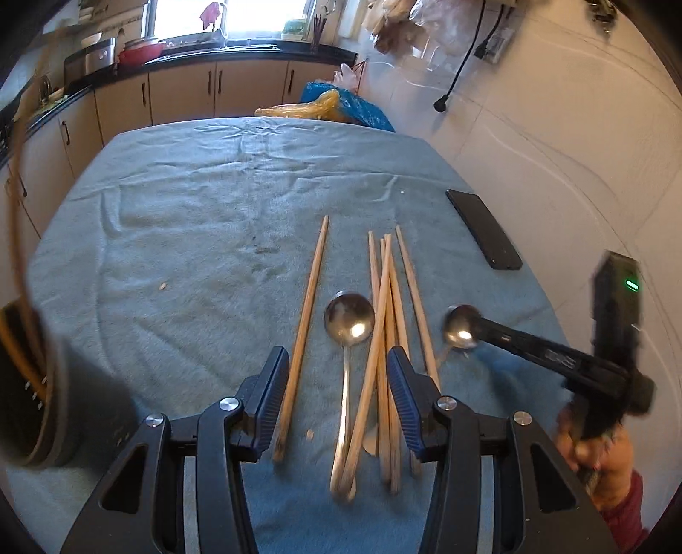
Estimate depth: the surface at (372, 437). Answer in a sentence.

The camera's distance to the surface at (372, 437) comes out to 16.0 cm.

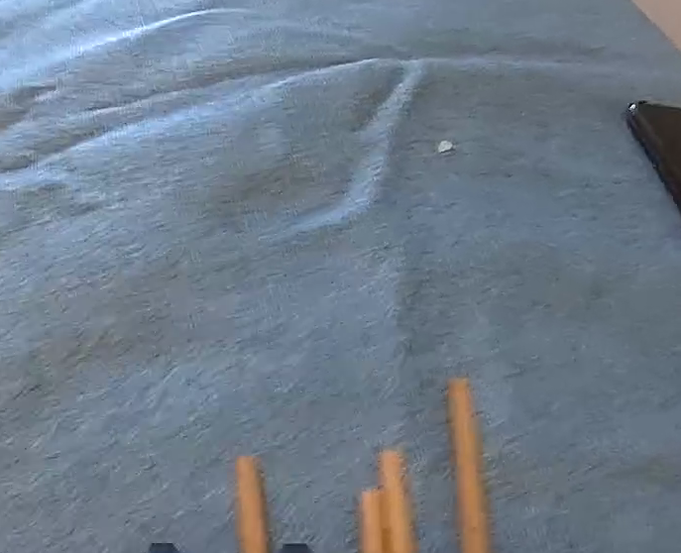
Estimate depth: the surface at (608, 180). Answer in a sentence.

The camera's distance to the surface at (608, 180) comes out to 20.7 cm.

